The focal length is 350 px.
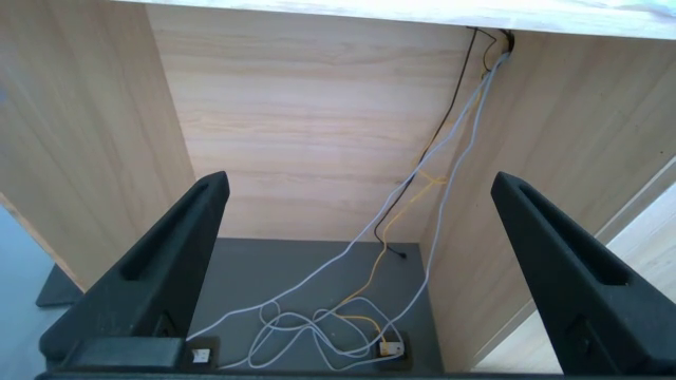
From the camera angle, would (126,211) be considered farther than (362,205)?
No

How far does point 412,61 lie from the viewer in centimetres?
81.1

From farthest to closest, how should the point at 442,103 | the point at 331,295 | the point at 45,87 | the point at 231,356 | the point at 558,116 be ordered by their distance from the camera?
1. the point at 331,295
2. the point at 231,356
3. the point at 442,103
4. the point at 558,116
5. the point at 45,87

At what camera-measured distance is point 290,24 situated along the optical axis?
2.468 ft

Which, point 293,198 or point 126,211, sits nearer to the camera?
point 126,211

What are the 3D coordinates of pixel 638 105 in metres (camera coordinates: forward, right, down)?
(0.461, 0.398, -0.125)

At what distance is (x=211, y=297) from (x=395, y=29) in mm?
924

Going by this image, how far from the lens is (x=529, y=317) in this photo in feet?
2.19

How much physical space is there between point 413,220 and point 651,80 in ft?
2.65

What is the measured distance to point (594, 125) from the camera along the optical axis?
52.8cm

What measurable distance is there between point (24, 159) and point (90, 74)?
0.18 metres

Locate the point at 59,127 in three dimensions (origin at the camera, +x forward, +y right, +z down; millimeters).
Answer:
(527, -419, -109)

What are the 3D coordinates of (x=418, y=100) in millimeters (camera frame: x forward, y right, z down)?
(882, 206, -248)

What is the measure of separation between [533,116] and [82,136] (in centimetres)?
80.3

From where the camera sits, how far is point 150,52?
0.76m

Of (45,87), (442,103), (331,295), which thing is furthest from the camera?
(331,295)

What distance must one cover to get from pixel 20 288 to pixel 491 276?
1.36m

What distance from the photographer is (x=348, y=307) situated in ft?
3.67

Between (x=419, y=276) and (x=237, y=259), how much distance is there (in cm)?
62.4

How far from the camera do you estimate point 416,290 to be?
116.5cm

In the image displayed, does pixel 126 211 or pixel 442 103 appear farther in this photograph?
pixel 442 103

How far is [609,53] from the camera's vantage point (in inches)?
19.89

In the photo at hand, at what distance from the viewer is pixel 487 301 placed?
2.659 ft
